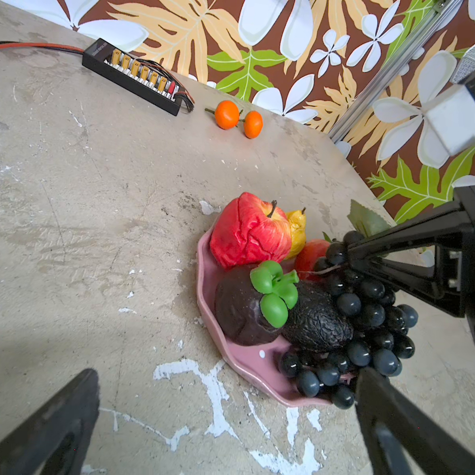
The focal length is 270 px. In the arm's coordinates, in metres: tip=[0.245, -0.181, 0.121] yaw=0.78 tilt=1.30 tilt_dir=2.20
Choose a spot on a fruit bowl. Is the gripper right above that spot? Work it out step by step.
Fruit bowl: at (252, 361)
Spot straight below the gripper: (139, 443)
Gap right in the picture ≈ 0.079 m
Gap up in the picture ≈ 0.057 m
Picture right, in the arm's axes = (cos(yaw), sin(yaw)) = (cos(0.78), sin(0.78)) = (0.711, 0.703)
Picture up, in the arm's axes = (-sin(yaw), cos(yaw)) = (-0.703, 0.711)
Move = gap right · picture right + gap up · picture up = 0.079 · (0.711, 0.703) + 0.057 · (-0.703, 0.711) = (0.016, 0.096) m
Target = tip + move = (0.245, -0.181) + (0.016, 0.096) = (0.261, -0.085) m
Distance to move = √(0.016² + 0.096²) = 0.097 m
Lined up (within 0.02 m)? 0.097 ≥ 0.02, so no
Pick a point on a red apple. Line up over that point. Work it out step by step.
Red apple: at (252, 228)
Spot straight below the gripper: (139, 443)
Gap right in the picture ≈ 0.043 m
Gap up in the picture ≈ 0.133 m
Picture right, in the arm's axes = (cos(yaw), sin(yaw)) = (cos(0.78), sin(0.78)) = (0.711, 0.703)
Picture up, in the arm's axes = (-sin(yaw), cos(yaw)) = (-0.703, 0.711)
Move = gap right · picture right + gap up · picture up = 0.043 · (0.711, 0.703) + 0.133 · (-0.703, 0.711) = (-0.063, 0.125) m
Target = tip + move = (0.245, -0.181) + (-0.063, 0.125) = (0.182, -0.056) m
Distance to move = √((-0.063)² + 0.125²) = 0.140 m
Lined up already (within 0.02 m)? 0.140 ≥ 0.02, so no
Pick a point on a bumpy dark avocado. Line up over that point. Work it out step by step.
Bumpy dark avocado: at (318, 329)
Spot straight below the gripper: (139, 443)
Gap right in the picture ≈ 0.118 m
Gap up in the picture ≈ 0.076 m
Picture right, in the arm's axes = (cos(yaw), sin(yaw)) = (cos(0.78), sin(0.78)) = (0.711, 0.703)
Picture up, in the arm's axes = (-sin(yaw), cos(yaw)) = (-0.703, 0.711)
Move = gap right · picture right + gap up · picture up = 0.118 · (0.711, 0.703) + 0.076 · (-0.703, 0.711) = (0.030, 0.137) m
Target = tip + move = (0.245, -0.181) + (0.030, 0.137) = (0.275, -0.044) m
Distance to move = √(0.030² + 0.137²) = 0.140 m
Lined up already (within 0.02 m)? 0.140 ≥ 0.02, so no
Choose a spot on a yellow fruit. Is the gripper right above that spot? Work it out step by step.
Yellow fruit: at (297, 218)
Spot straight below the gripper: (139, 443)
Gap right in the picture ≈ 0.103 m
Gap up in the picture ≈ 0.178 m
Picture right, in the arm's axes = (cos(yaw), sin(yaw)) = (cos(0.78), sin(0.78)) = (0.711, 0.703)
Picture up, in the arm's axes = (-sin(yaw), cos(yaw)) = (-0.703, 0.711)
Move = gap right · picture right + gap up · picture up = 0.103 · (0.711, 0.703) + 0.178 · (-0.703, 0.711) = (-0.052, 0.199) m
Target = tip + move = (0.245, -0.181) + (-0.052, 0.199) = (0.193, 0.018) m
Distance to move = √((-0.052)² + 0.199²) = 0.206 m
Lined up (within 0.02 m)? 0.206 ≥ 0.02, so no
